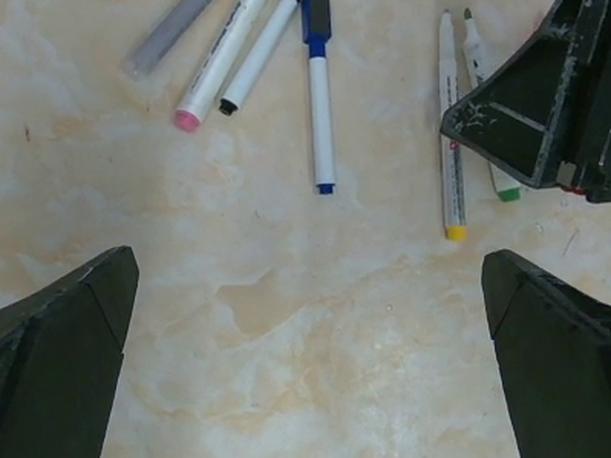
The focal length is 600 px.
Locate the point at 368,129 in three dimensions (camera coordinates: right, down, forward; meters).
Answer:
(0.034, -0.054, 0.318)

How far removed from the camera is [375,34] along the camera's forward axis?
1.062ft

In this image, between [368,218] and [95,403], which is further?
[368,218]

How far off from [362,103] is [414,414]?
16.4 cm

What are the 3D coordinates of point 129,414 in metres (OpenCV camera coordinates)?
(-0.080, 0.084, 0.278)

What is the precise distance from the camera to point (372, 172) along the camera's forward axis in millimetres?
317

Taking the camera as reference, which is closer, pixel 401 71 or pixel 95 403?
pixel 95 403

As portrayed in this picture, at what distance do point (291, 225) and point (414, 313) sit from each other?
0.080 meters

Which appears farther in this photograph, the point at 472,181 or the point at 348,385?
the point at 472,181

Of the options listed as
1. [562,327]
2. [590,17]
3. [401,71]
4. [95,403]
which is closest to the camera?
[562,327]

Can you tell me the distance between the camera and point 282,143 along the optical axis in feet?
1.002

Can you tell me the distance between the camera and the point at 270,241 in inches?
11.83

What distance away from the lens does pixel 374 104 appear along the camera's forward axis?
1.050 feet

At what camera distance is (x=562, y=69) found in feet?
0.752

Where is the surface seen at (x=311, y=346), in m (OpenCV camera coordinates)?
(0.003, 0.058, 0.302)

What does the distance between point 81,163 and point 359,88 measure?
0.147 meters

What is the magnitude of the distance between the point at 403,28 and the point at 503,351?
9.39 inches

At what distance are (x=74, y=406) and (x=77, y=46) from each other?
218 mm

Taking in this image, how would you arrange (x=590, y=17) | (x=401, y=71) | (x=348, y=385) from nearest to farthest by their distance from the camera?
(x=590, y=17) → (x=348, y=385) → (x=401, y=71)

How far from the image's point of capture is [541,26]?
0.773ft

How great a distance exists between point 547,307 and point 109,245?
219mm

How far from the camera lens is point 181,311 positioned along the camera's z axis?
287mm

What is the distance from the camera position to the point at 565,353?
3.98 inches
